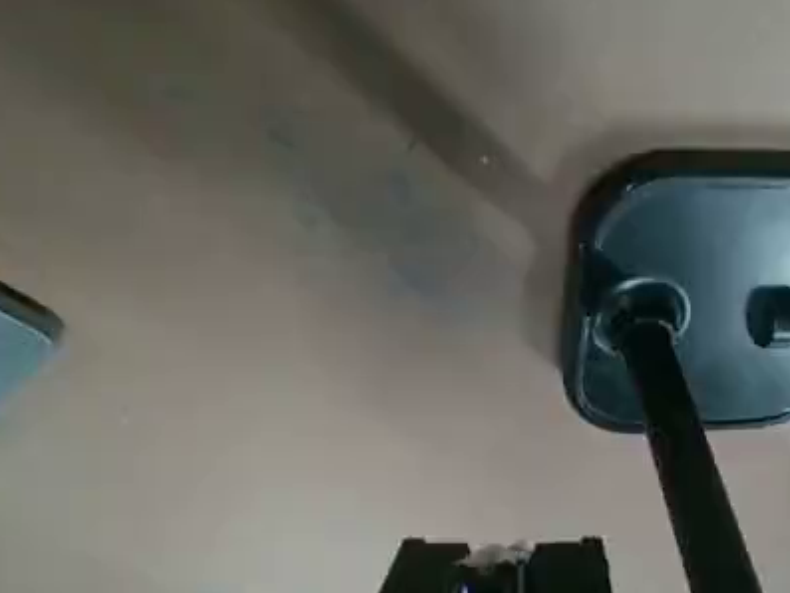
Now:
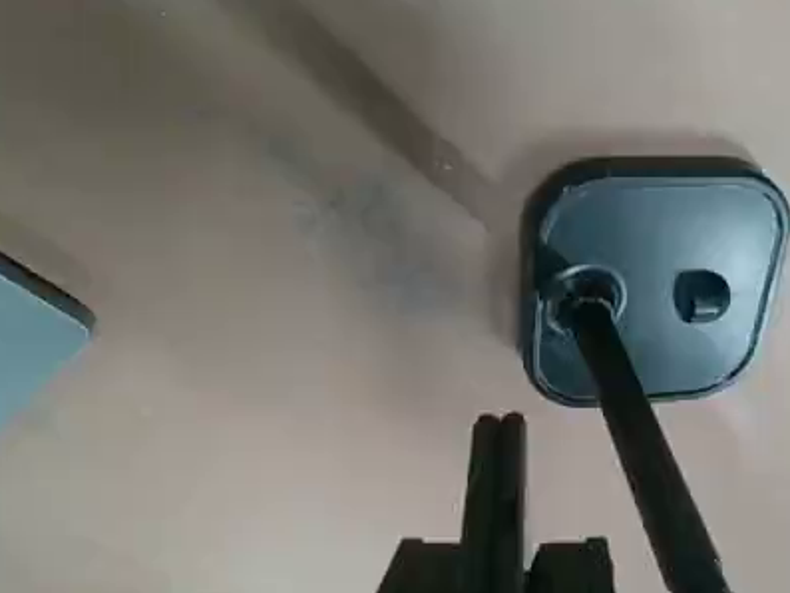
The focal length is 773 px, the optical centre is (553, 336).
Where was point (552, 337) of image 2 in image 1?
[599, 357]
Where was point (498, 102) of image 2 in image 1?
[551, 82]
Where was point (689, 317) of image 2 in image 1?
[764, 341]
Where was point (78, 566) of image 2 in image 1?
[65, 571]
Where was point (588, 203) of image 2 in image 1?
[652, 205]
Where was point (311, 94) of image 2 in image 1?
[317, 68]
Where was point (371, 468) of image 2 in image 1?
[385, 481]
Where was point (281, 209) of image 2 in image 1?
[282, 205]
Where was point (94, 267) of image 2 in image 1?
[60, 267]
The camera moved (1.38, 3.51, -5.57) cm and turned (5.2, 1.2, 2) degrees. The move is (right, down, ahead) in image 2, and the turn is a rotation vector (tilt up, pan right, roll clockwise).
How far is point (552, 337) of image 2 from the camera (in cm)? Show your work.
In image 1: (599, 357)
Lens distortion: small
Corrected for the turn = (599, 357) rotated by (-5.2, -1.2, -2) degrees = (585, 426)
Disparity in y = 426 - 337 = 89 px
Pixels from centre = 426 - 336 = 90 px
Depth = (focal length * move down - pixels from centre * move ahead) / disparity = (773 * 3.51 - 90 * (-5.57)) / 89 = (2713.23 - (-501.3)) / 89 = 3214.53 / 89 = 36.1 cm
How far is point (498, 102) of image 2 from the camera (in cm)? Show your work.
In image 1: (551, 82)
Lens distortion: small
Corrected for the turn = (551, 82) rotated by (-5.2, -1.2, -2) degrees = (528, 158)
Disparity in y = 158 - 102 = 56 px
Pixels from centre = 158 - 336 = -178 px
Depth = (focal length * move down - pixels from centre * move ahead) / disparity = (773 * 3.51 - (-178) * (-5.57)) / 56 = (2713.23 - 991.46) / 56 = 1721.77 / 56 = 30.7 cm
